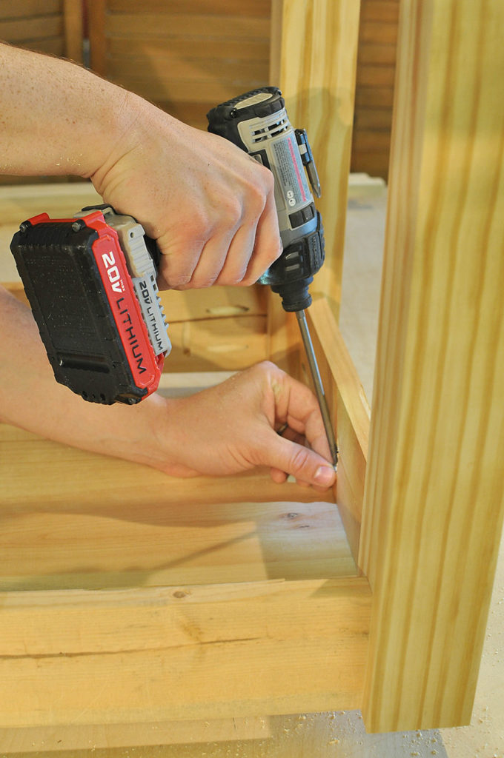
In camera coordinates, the red battery pack @ column 87, row 307 has a depth of 59 cm.
In the real scene, the long screwdriver bit @ column 317, row 386 and the red battery pack @ column 87, row 307 are separated by 26 cm, point to point.
From the camera's viewpoint, the farther of the power drill @ column 123, row 269 and the long screwdriver bit is the long screwdriver bit.
The span of the red battery pack @ column 87, row 307 along its longest direction is 11 cm.
